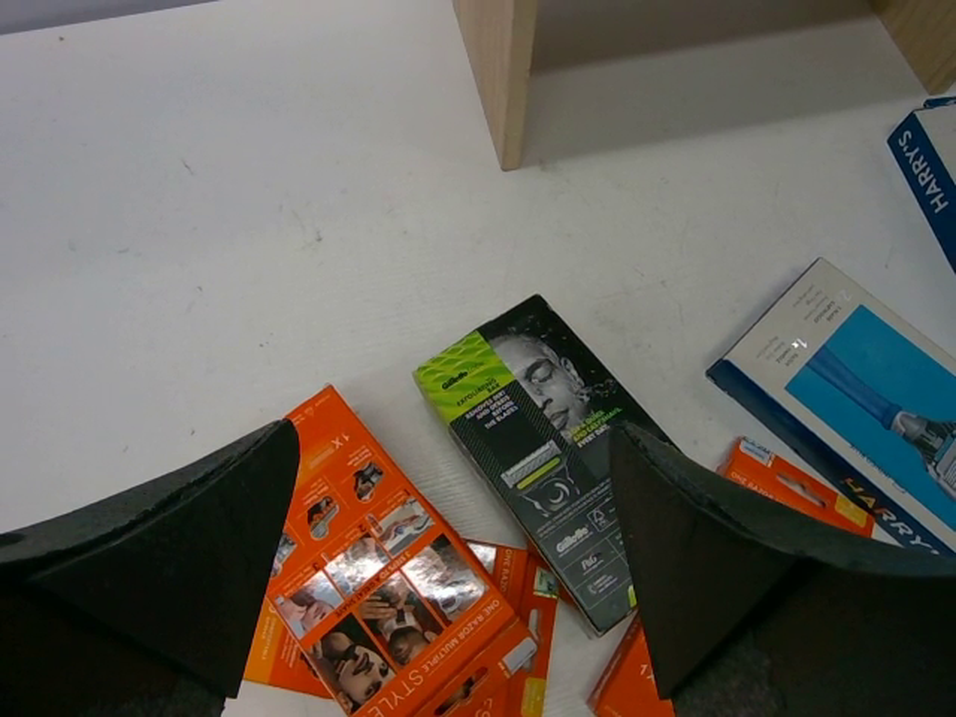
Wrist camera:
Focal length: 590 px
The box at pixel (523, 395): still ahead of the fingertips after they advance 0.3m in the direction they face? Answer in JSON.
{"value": false}
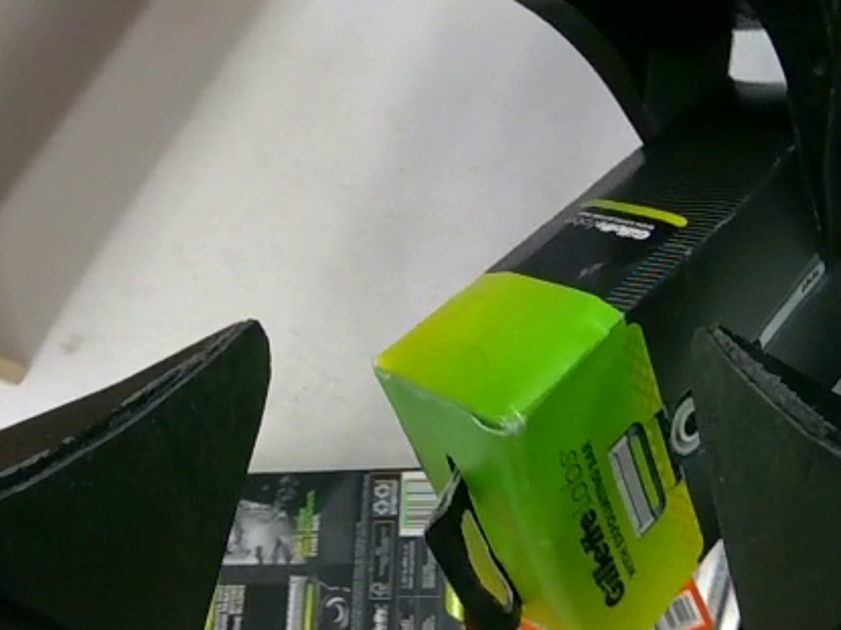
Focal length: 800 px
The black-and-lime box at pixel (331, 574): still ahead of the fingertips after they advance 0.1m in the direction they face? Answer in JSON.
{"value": false}
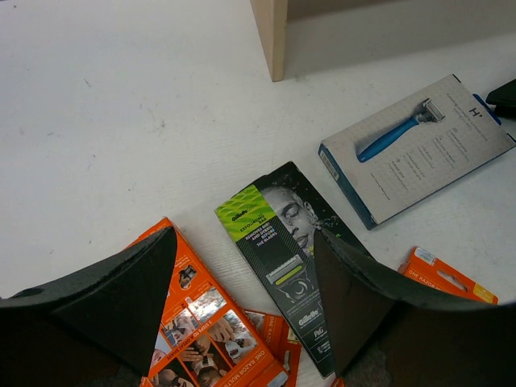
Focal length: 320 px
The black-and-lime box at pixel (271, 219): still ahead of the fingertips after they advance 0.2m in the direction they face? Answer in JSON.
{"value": false}
